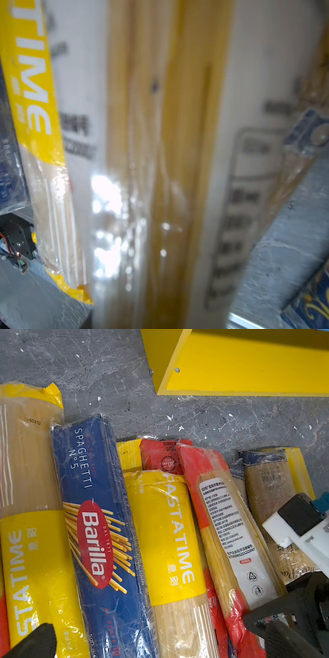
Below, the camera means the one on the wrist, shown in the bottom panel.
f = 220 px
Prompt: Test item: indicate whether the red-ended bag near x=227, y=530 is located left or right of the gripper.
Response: Right

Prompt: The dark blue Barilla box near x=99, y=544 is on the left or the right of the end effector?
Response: Left

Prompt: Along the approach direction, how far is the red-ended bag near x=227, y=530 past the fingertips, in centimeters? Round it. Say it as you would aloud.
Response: Sixteen centimetres

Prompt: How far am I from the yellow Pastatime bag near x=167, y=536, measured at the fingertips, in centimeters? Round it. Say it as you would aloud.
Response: Sixteen centimetres

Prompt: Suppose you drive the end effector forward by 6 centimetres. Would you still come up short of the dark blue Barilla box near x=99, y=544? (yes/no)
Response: Yes

